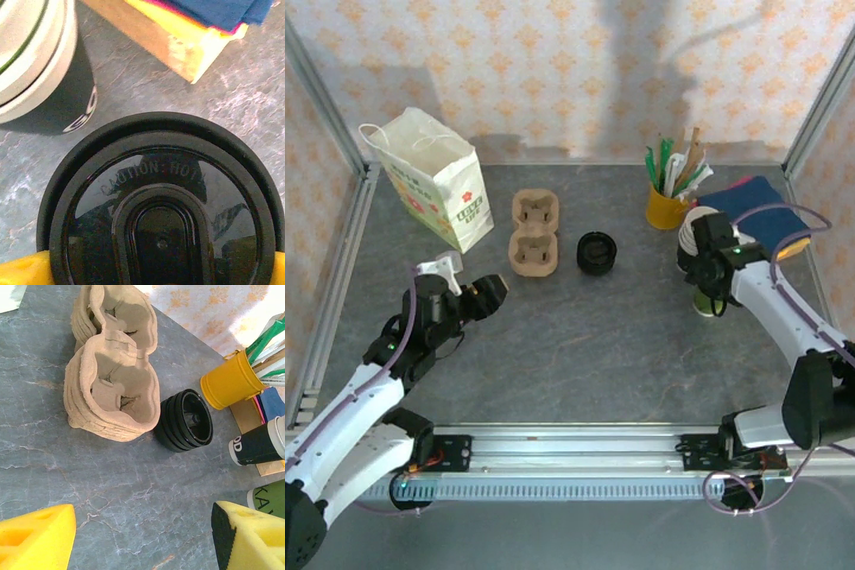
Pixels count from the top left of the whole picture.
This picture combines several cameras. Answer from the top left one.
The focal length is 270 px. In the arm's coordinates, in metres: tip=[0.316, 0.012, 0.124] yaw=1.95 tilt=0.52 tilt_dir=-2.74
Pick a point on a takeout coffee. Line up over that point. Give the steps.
Takeout coffee: at (161, 228)
Where the gripper would land: (164, 265)
Offset right in the image ≈ -0.001 m
Offset up in the image ≈ 0.014 m
Image right, in the arm's axes = (cos(yaw), sin(yaw)) = (cos(1.95), sin(1.95)) = (-0.370, 0.929)
Image up, in the arm's axes = (-sin(yaw), cos(yaw)) = (-0.929, -0.370)
Move = offset right × image right + offset up × image up = -0.001 × (-0.370, 0.929) + 0.014 × (-0.929, -0.370) = (-0.013, -0.006) m
Goal = tip + move = (0.316, 0.012) + (-0.013, -0.006) = (0.303, 0.006) m
Distance to move = √((-0.013)² + (-0.006)²) = 0.014 m
Lined up already (within 0.02 m)? 0.014 < 0.02, so yes
